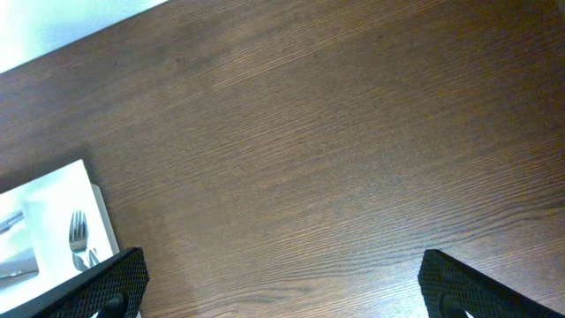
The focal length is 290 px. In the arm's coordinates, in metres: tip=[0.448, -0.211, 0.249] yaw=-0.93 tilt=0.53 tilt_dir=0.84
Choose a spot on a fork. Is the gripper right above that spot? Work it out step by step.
Fork: at (79, 229)
Where the gripper would land: (304, 206)
Offset right in the picture ≈ -0.284 m
Offset up in the picture ≈ -0.033 m
Picture right, in the arm's axes = (cos(yaw), sin(yaw)) = (cos(-0.93), sin(-0.93)) = (0.598, -0.802)
Picture up, in the arm's axes = (-sin(yaw), cos(yaw)) = (0.802, 0.598)
Move = offset right × picture right + offset up × picture up = -0.284 × (0.598, -0.802) + (-0.033) × (0.802, 0.598) = (-0.196, 0.208) m
Target = tip + move = (0.448, -0.211) + (-0.196, 0.208) = (0.252, -0.003) m
Length of the move = √((-0.196)² + 0.208²) = 0.286 m
Lined up (within 0.02 m)? 0.286 ≥ 0.02, so no
